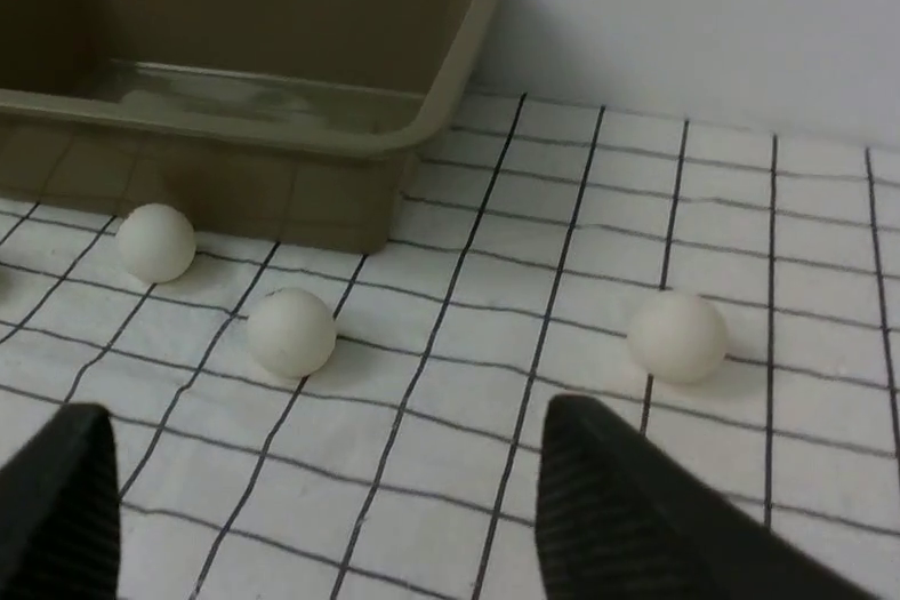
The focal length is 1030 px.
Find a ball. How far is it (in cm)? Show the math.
Position in the image: (677, 327)
Edge pixels: (669, 382), (687, 294)
Apparent size = √((687 − 669)² + (382 − 294)²) = 90 px
Actual size ≈ 3.8 cm
Depth = focal length × actual size ÷ apparent size = 1030 × 3.8 ÷ 90 = 43.5 cm
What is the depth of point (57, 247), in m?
0.56
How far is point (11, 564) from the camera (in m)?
0.08
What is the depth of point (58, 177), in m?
0.56
